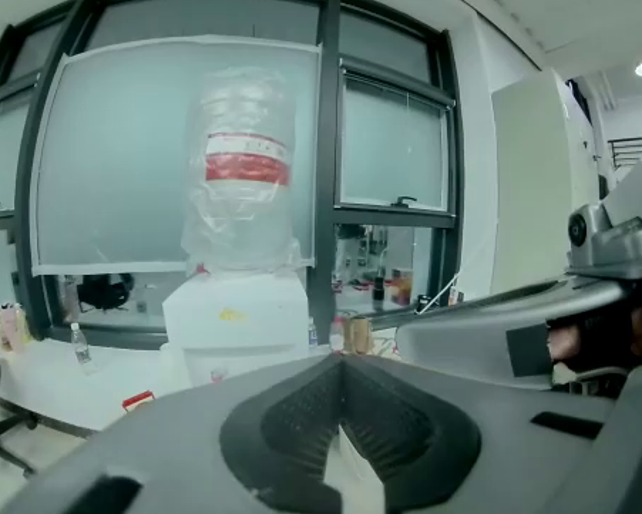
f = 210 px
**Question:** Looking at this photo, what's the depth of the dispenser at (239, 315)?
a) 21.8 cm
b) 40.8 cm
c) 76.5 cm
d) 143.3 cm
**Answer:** b

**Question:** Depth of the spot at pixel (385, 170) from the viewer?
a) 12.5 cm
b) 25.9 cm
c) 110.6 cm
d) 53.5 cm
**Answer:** c

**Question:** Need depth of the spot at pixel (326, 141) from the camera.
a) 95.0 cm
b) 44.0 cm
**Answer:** a

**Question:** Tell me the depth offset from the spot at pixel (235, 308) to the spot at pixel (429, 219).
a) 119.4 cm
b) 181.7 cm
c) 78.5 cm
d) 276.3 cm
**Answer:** c

